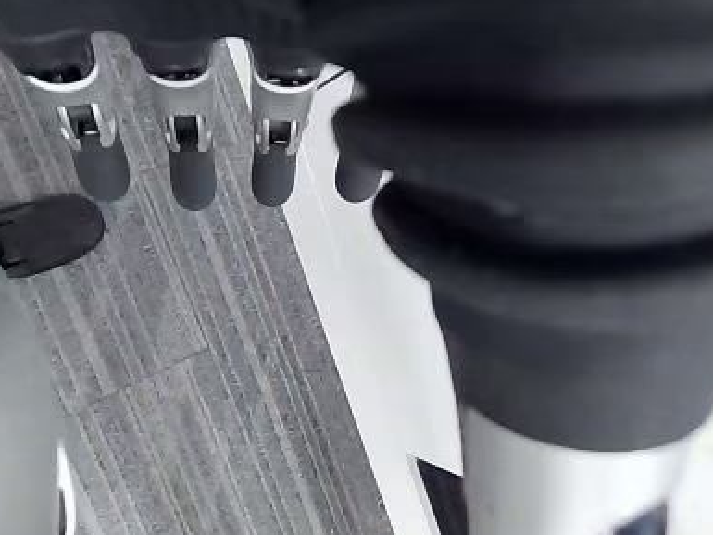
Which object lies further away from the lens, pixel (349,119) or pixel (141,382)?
pixel (141,382)
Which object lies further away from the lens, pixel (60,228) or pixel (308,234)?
pixel (308,234)
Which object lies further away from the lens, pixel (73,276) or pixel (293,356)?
pixel (293,356)
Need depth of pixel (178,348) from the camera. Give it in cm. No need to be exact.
60 centimetres
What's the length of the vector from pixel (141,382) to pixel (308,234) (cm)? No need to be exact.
25 centimetres
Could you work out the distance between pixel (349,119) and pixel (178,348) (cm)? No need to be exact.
57 centimetres
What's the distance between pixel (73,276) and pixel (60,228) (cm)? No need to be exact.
6 centimetres
